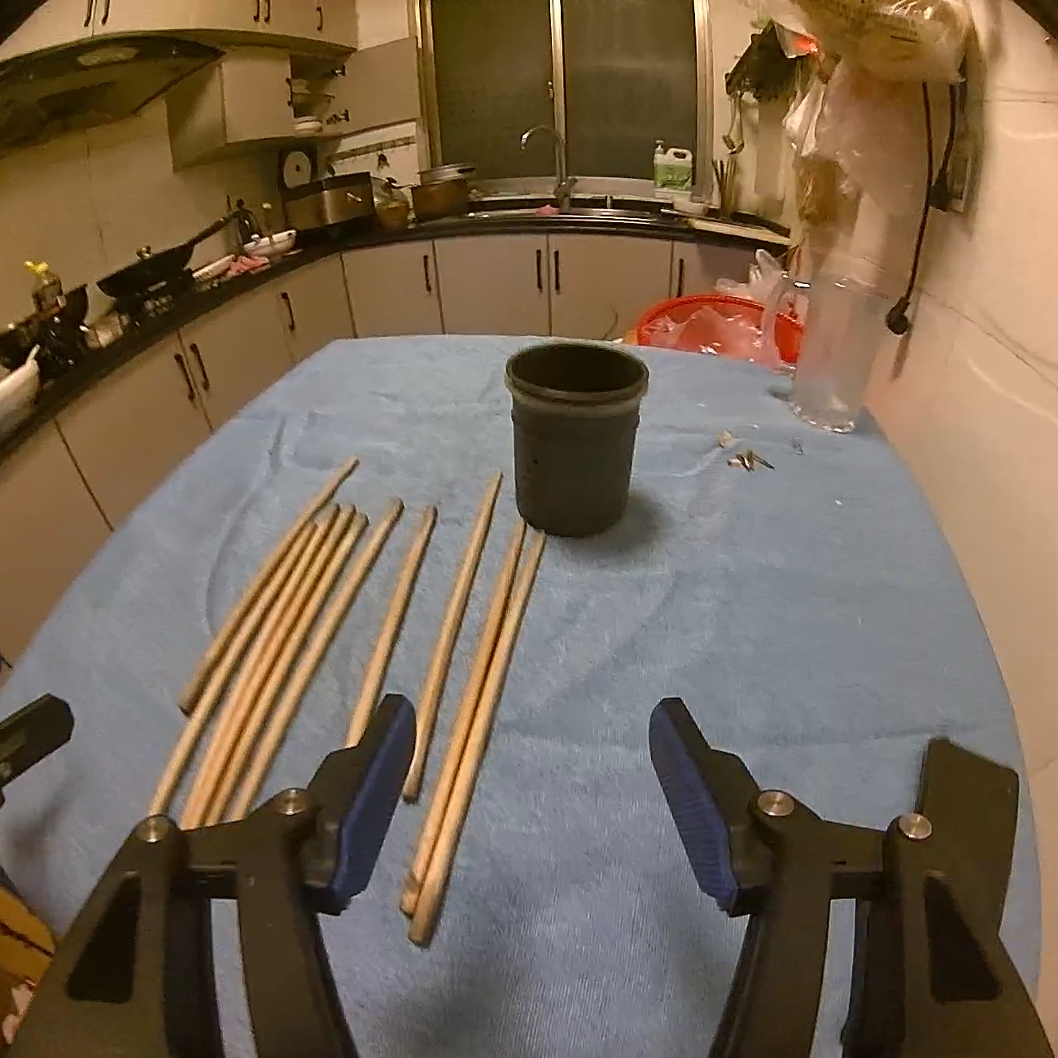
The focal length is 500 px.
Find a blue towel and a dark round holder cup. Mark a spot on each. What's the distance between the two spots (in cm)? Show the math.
Blue towel: at (747, 651), depth ≈ 24.5 cm
Dark round holder cup: at (574, 439), depth ≈ 25.6 cm
Offset across the image ≈ 14.4 cm
Depth offset = 25.6 − 24.5 = 1.1 cm
Straight-line distance = √(offset across the image² + depth offset²) = √(14.4² + 1.1²) = 14.4 cm
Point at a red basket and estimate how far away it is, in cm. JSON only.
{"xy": [723, 322], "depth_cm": 67.5}
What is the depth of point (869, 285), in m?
0.589
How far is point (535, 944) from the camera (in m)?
0.152
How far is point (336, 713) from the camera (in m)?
0.226
